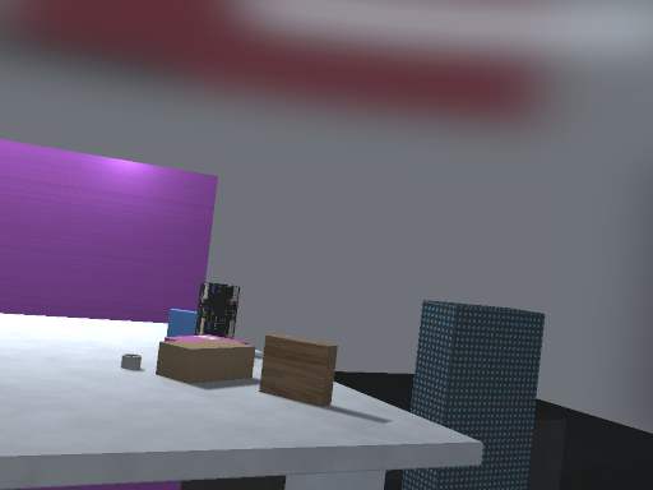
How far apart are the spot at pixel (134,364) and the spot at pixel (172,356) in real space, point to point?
0.083 metres.

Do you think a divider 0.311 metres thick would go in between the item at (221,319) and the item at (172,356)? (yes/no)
No.

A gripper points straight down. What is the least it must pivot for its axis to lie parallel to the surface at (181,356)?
0 degrees.

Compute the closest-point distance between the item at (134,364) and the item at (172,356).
0.043 metres.

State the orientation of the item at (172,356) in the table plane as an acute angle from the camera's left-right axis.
53 degrees.

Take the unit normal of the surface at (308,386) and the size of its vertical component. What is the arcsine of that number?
0 degrees.

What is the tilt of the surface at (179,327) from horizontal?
90 degrees.

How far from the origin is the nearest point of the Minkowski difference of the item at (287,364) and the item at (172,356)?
0.083 metres.

